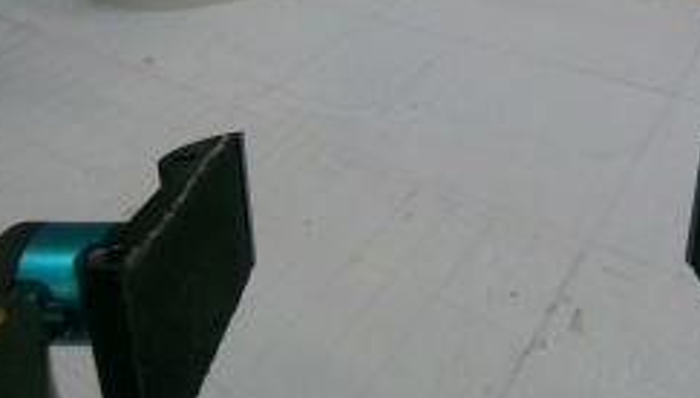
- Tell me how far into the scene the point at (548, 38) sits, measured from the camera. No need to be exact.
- 37 centimeters.
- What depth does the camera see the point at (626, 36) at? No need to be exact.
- 37 centimeters.
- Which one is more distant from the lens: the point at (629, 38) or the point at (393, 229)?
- The point at (629, 38).
